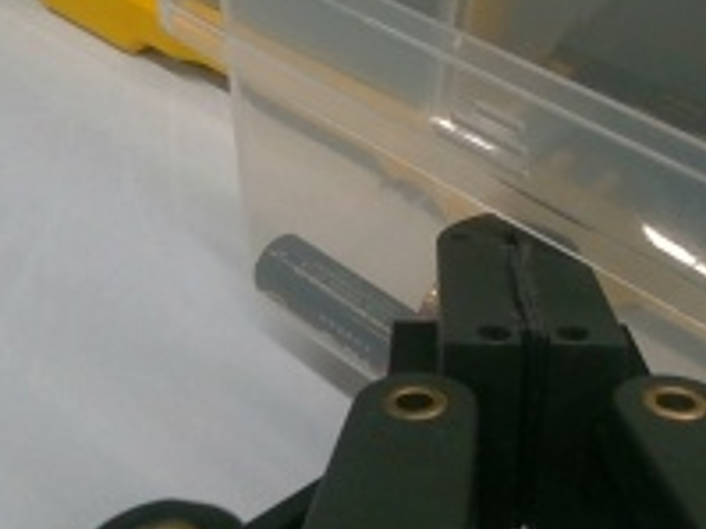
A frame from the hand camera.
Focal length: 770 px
Operator: In this image, which is closer: pixel (473, 239) or pixel (278, 239)?
[A] pixel (278, 239)
[B] pixel (473, 239)
Robot: B
Operator: For this image, determine the depth of pixel (65, 243).
[A] 21 centimetres
[B] 12 centimetres
Robot: A
Operator: Where along the depth axis is pixel (299, 26), counting from the camera?
[A] 24 centimetres
[B] 15 centimetres
[C] 37 centimetres
[D] 9 centimetres
Robot: D
Operator: If I'm looking through this camera, how far away is pixel (466, 90)?
[A] 29 centimetres
[B] 16 centimetres
[C] 55 centimetres
[D] 8 centimetres
Robot: D
Operator: Along the viewing direction, how far away is pixel (686, 488)?
[A] 26 centimetres
[B] 6 centimetres
[C] 12 centimetres
[D] 3 centimetres
Robot: B
Operator: Pixel (583, 339) is less than 4 centimetres from camera, true?
[A] Yes
[B] No
Robot: B
